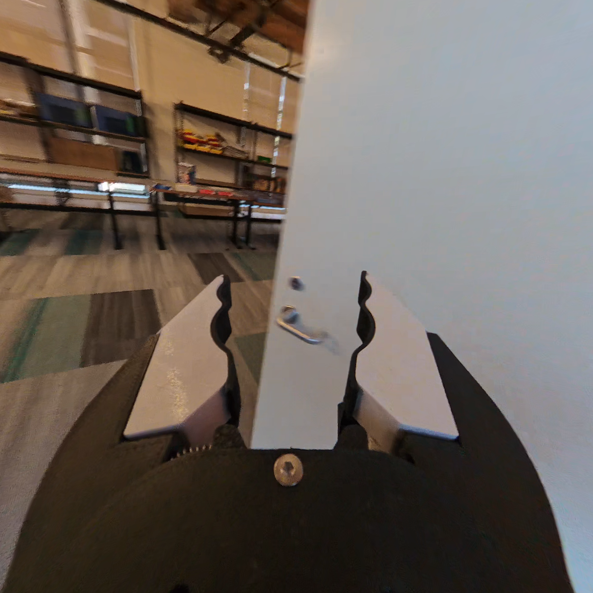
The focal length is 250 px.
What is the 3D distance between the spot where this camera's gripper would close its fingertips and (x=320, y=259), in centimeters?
44.5

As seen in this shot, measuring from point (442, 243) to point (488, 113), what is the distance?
0.620 ft

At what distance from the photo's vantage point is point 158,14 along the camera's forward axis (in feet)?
12.20

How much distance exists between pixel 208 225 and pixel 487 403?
492.9 cm

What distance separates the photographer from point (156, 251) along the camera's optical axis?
10.136 feet

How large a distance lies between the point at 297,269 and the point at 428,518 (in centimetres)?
59.9

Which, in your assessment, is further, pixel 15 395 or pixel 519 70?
pixel 15 395

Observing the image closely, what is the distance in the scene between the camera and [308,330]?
0.68m

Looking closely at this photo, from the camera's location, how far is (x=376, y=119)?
0.43m

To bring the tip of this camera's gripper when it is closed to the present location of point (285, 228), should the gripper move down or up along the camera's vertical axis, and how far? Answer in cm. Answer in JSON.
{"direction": "up", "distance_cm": 15.3}

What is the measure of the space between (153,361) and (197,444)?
3.0 centimetres

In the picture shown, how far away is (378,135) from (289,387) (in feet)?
2.29

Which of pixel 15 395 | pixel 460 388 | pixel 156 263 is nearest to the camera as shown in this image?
pixel 460 388

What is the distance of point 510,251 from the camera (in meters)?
0.39

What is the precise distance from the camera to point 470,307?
451 millimetres

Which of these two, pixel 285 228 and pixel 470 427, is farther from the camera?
pixel 285 228

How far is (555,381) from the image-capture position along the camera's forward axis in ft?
1.37

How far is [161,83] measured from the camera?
13.367 feet

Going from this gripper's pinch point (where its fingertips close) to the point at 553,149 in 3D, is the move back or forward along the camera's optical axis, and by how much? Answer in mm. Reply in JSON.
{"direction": "forward", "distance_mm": 182}

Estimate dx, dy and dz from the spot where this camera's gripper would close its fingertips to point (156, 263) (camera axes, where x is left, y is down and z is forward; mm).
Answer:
(1578, -361, 2658)

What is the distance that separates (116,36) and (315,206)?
5.41 m

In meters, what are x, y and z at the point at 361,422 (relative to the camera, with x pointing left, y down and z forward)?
(-0.019, 0.037, 0.073)

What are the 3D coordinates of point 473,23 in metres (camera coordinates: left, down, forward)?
(-0.241, -0.371, 0.338)

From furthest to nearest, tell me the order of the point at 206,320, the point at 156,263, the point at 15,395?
the point at 156,263
the point at 15,395
the point at 206,320

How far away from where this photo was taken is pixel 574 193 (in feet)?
1.10

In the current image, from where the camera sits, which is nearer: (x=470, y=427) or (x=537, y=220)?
(x=470, y=427)

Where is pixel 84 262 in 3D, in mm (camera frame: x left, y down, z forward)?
(2148, -343, 2521)
